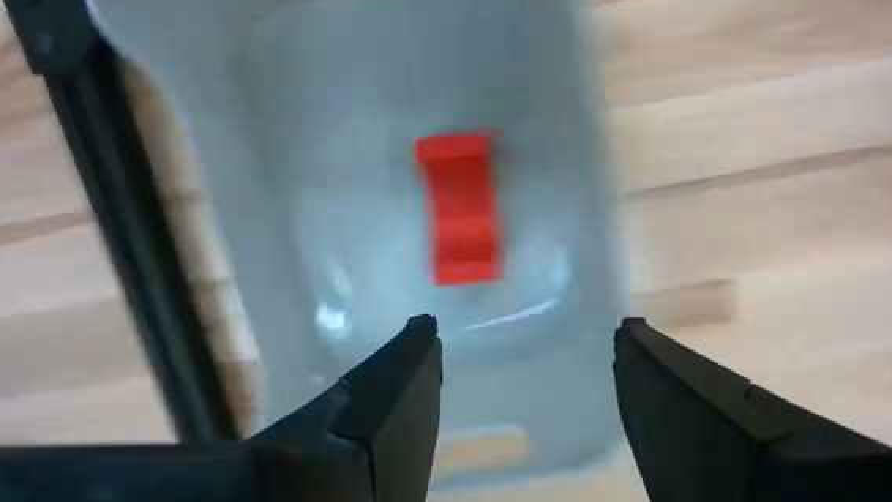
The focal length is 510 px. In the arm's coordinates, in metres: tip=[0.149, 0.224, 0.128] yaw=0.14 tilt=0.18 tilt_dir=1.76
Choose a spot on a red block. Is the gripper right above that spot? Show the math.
Red block: at (461, 210)
Where the gripper would land: (508, 242)
Offset right in the image ≈ -0.020 m
Offset up in the image ≈ 0.016 m
Image right, in the arm's axes = (cos(yaw), sin(yaw)) = (cos(0.14), sin(0.14)) = (0.990, 0.140)
Image up, in the arm's axes = (-sin(yaw), cos(yaw)) = (-0.140, 0.990)
Move = offset right * image right + offset up * image up = -0.020 * (0.990, 0.140) + 0.016 * (-0.140, 0.990) = (-0.022, 0.013) m
Target = tip + move = (0.149, 0.224) + (-0.022, 0.013) = (0.127, 0.237) m
Distance to move = sqrt((-0.022)^2 + 0.013^2) = 0.026 m
Lined up (within 0.02 m)? 0.026 >= 0.02, so no
